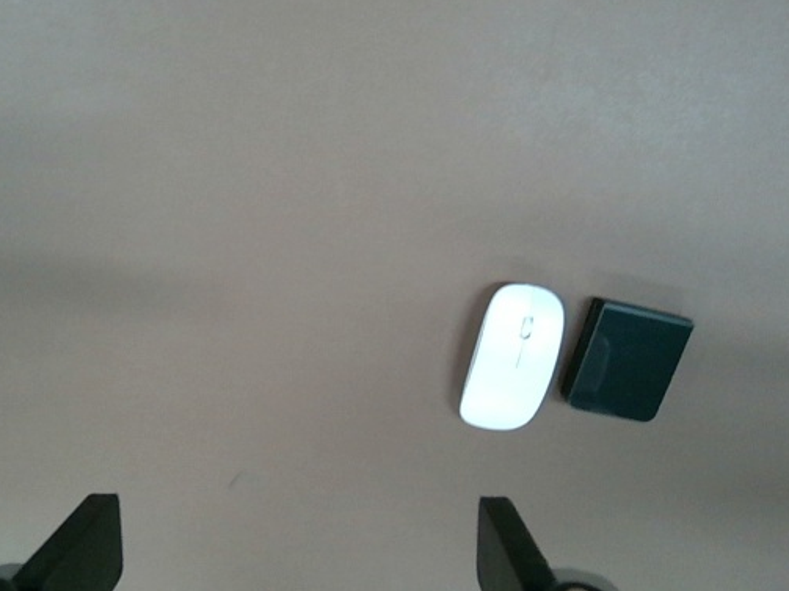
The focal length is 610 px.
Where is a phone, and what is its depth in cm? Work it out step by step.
Position in the image: (631, 361)
Opposite edges: (604, 414), (645, 307)
Size in pixels = sqrt((645 - 604)^2 + (414 - 307)^2) = 115 px
Real size ≈ 8.4 cm
Distance = focal length * real size / size in pixels = 610 * 8.4 / 115 = 44.6 cm
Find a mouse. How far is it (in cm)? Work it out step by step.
Position in the image: (512, 358)
Opposite edges: (493, 430), (536, 286)
Size in pixels = sqrt((536 - 493)^2 + (430 - 286)^2) = 150 px
Real size ≈ 11.2 cm
Distance = focal length * real size / size in pixels = 610 * 11.2 / 150 = 45.5 cm
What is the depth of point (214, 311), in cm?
42.9
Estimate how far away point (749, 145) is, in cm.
40.9
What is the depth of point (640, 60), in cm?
38.9
